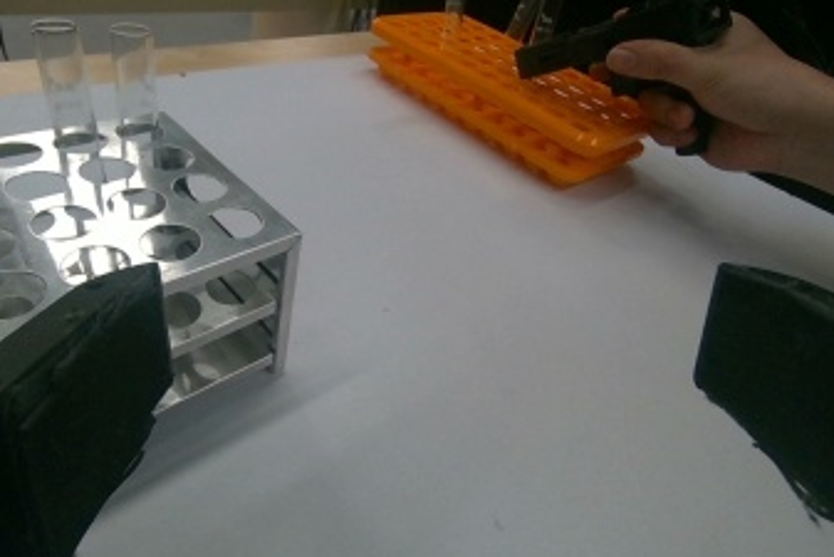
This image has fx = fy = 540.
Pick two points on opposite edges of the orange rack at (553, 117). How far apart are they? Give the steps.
Actual span ≈ 24.7 cm
Edge pixels: (375, 25), (629, 159)
Span in pixels = sqrt((629 - 375)^2 + (159 - 25)^2) = 287 px
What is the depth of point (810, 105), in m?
0.329
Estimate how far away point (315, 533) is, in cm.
18.2
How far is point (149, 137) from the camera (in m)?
0.214
